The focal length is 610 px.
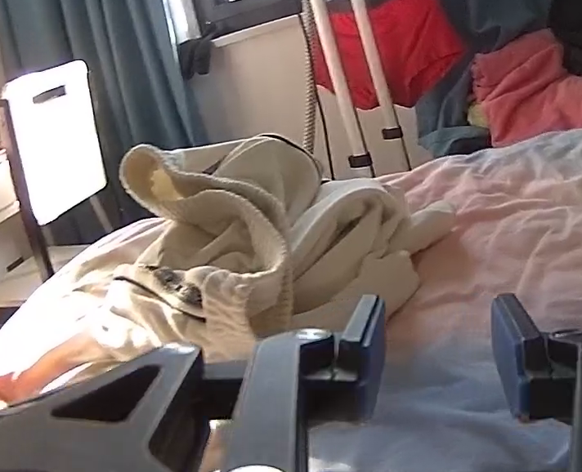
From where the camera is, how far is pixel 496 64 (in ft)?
4.537

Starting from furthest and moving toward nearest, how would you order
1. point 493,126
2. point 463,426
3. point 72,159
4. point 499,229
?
1. point 72,159
2. point 493,126
3. point 499,229
4. point 463,426

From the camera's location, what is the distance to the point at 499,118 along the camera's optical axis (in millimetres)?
1318

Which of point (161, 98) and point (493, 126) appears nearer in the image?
point (493, 126)

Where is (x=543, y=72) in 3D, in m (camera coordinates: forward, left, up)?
(1.312, -0.589, 0.387)

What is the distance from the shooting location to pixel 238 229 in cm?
52.2

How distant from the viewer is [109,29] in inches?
72.90

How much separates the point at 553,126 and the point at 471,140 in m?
0.227

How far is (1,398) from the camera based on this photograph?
20.13 inches

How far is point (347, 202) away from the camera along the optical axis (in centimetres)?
50.2

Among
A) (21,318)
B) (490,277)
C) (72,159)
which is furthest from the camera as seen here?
(72,159)

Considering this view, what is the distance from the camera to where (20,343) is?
0.618 metres

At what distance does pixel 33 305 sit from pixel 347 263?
44.3 centimetres

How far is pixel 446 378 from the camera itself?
1.248 ft

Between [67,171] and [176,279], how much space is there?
1168 millimetres

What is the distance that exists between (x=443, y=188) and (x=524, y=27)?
3.317 feet

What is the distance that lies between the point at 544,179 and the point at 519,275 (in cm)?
17.2

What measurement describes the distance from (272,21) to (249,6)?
5.20 inches

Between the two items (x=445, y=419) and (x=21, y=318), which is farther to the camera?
(x=21, y=318)

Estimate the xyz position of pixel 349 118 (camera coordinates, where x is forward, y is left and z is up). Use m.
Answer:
(1.261, -0.121, 0.248)

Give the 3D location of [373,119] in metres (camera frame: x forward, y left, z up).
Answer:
(1.449, -0.197, 0.283)

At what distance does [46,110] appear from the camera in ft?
4.621

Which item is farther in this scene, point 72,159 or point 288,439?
point 72,159
